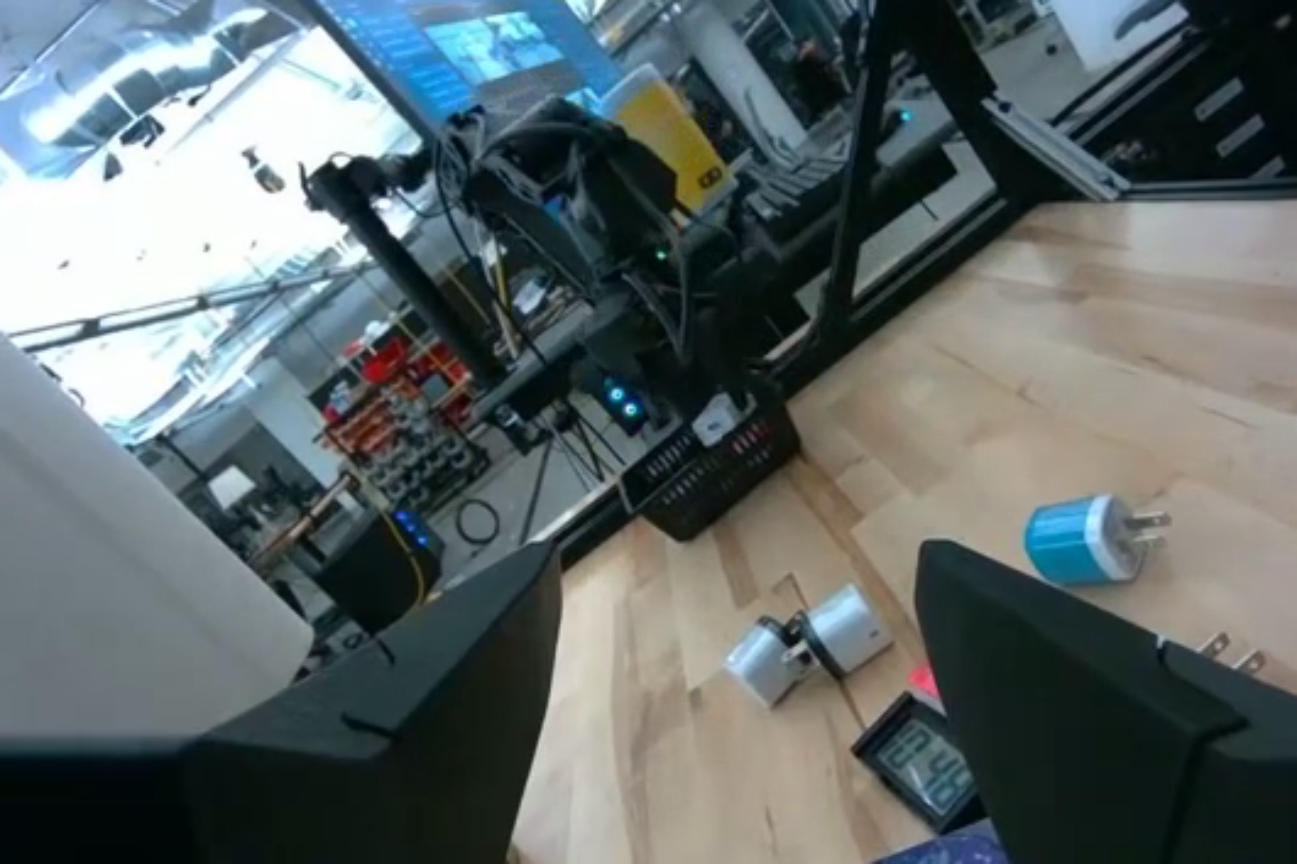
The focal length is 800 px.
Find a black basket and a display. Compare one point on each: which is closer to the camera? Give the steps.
Black basket: at (688, 483), depth ~ 61.7 cm
Display: at (458, 45), depth ~ 109.4 cm
Comparison: 61.7 < 109.4
Answer: black basket
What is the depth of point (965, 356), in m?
0.573
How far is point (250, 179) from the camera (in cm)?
374.1
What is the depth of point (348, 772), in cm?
5.1
